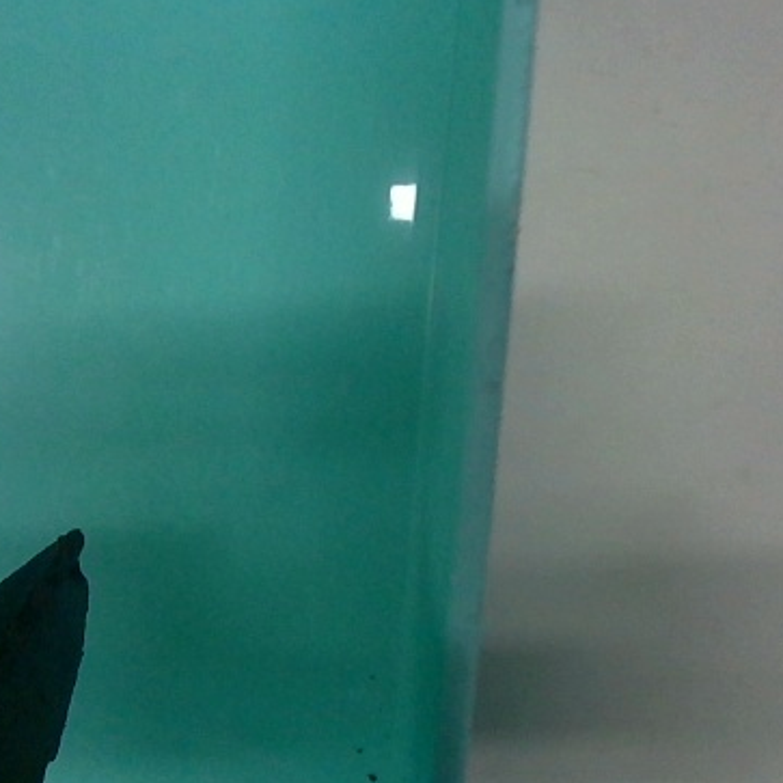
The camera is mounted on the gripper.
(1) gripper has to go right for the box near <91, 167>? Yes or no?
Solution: No
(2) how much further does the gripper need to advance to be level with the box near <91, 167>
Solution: That'd be 11.0 centimetres.
